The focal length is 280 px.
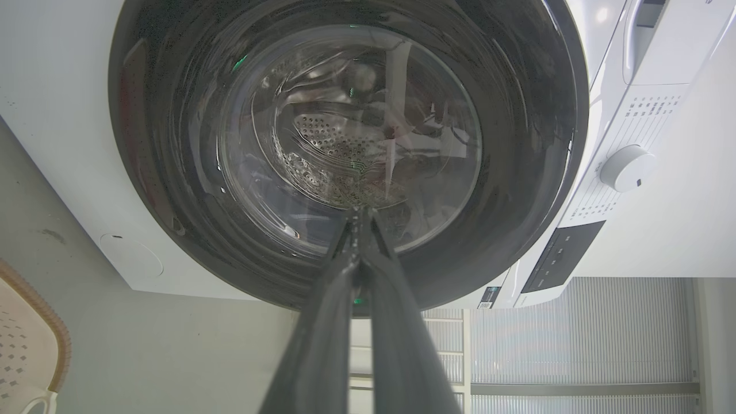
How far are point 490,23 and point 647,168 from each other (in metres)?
0.287

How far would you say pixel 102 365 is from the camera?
1.619ft

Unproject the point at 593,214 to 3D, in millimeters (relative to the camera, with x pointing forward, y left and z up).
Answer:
(389, -318, -25)

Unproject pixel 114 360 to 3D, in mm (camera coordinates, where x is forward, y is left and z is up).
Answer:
(518, 496, -322)

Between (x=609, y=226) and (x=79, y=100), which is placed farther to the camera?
(x=609, y=226)

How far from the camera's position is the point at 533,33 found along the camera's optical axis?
22.8cm

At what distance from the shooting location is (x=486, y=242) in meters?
0.355

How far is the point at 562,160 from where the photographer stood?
28.0cm

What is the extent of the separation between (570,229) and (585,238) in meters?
0.048

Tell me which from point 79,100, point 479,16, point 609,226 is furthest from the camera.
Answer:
point 609,226

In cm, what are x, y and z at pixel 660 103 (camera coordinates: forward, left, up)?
(29.9, -32.8, 10.4)

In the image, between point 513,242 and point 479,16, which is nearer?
point 479,16

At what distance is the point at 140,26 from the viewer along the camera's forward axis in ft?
0.784

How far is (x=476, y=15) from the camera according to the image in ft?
0.742

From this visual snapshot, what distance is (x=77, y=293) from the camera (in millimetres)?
458

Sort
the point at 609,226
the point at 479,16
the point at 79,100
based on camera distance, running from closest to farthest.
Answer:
the point at 479,16
the point at 79,100
the point at 609,226

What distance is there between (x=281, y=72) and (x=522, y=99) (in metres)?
0.245

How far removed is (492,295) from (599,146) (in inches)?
10.70

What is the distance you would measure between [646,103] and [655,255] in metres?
0.342

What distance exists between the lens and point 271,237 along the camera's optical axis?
1.282 ft

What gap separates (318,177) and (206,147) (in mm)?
140

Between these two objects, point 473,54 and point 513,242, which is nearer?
point 473,54

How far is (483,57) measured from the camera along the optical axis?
0.815 feet
